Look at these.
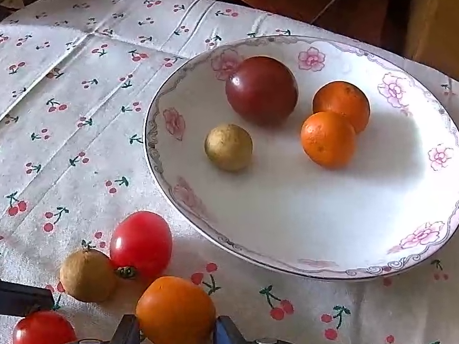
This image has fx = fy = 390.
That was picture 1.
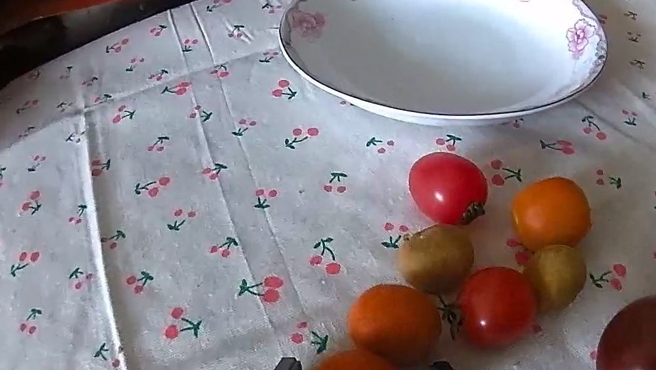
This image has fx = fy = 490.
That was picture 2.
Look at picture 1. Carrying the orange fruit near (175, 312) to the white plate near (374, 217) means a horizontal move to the right in the frame.
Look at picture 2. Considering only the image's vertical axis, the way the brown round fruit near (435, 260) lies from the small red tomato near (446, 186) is down.
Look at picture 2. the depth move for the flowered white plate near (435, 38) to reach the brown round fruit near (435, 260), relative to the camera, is closer
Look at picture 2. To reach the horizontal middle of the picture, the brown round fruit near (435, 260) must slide left.
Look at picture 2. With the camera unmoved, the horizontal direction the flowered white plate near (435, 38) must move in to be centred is left.
